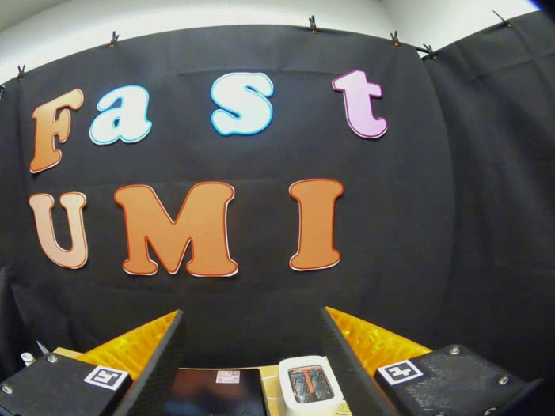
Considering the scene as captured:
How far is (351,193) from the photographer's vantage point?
0.757 metres

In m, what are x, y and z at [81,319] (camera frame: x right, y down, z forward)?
(-0.686, 0.472, 0.649)

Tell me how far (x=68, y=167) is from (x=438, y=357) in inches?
37.39

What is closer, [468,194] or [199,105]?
[199,105]

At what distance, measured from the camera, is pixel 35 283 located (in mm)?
621

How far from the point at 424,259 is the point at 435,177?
1.090 ft

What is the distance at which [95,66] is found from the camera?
63.4cm

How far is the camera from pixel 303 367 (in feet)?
1.599

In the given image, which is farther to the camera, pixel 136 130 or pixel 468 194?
pixel 468 194

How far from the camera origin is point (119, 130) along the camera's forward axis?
65.6 centimetres

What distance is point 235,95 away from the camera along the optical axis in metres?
0.710

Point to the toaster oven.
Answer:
[212, 406]

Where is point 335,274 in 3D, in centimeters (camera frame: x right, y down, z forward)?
(17.8, 22.7, 74.7)

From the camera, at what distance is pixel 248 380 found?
0.433 metres

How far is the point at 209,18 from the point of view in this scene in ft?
2.347

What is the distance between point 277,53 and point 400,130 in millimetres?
518

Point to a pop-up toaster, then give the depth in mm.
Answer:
(309, 391), 400 mm

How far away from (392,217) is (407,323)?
46.8 cm
